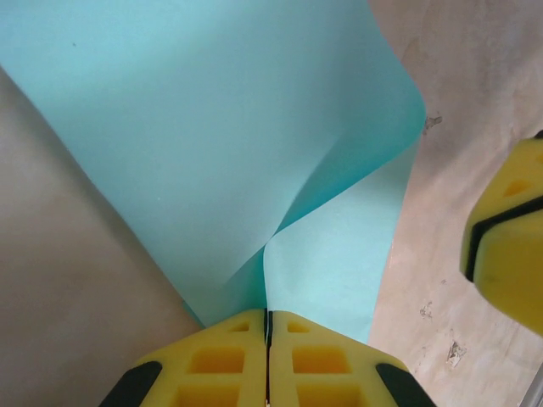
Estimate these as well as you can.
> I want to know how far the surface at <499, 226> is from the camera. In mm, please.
61 mm
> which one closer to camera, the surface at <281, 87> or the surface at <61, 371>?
the surface at <61, 371>
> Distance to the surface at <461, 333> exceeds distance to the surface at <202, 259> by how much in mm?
81 mm
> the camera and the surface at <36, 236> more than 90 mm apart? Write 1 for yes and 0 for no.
0
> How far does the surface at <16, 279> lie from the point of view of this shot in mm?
63 mm
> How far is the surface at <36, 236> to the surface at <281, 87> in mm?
67 mm
